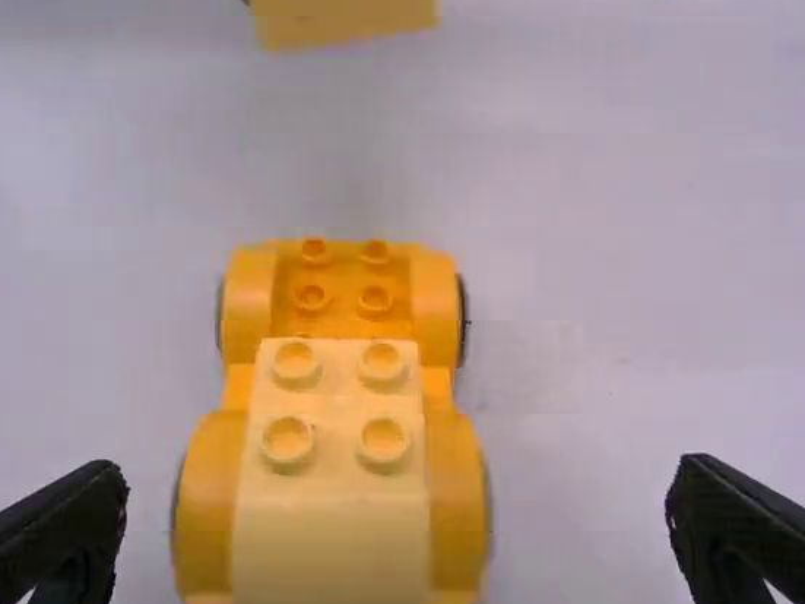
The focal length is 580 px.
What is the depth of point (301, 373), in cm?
10.4
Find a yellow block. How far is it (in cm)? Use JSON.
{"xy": [332, 540], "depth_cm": 9.2}
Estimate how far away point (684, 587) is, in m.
0.12
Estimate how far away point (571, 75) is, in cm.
28.0
